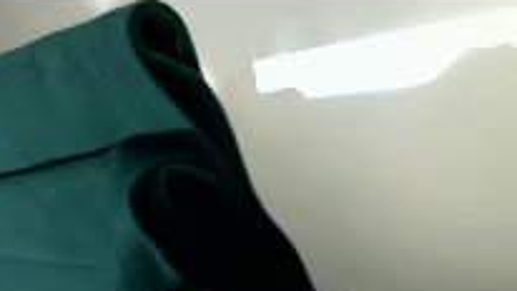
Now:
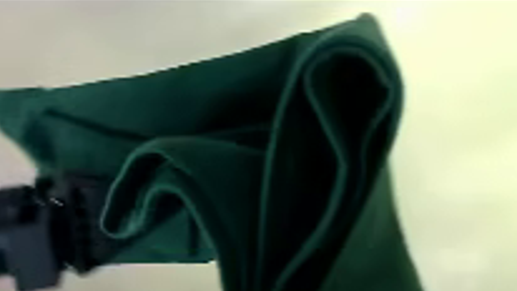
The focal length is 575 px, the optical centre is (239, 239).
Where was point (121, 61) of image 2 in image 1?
out of view
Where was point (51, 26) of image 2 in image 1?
out of view
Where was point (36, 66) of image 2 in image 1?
out of view
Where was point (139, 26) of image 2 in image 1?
out of view
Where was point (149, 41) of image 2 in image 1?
out of view
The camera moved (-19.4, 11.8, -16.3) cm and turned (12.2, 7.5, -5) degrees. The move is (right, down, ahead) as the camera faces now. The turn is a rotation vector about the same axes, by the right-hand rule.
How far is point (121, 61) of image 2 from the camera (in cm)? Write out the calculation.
In image 1: out of view, so can't triangulate
Depth ~ 50.2 cm
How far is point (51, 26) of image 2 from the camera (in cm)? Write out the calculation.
In image 1: out of view, so can't triangulate
Depth ~ 53.0 cm
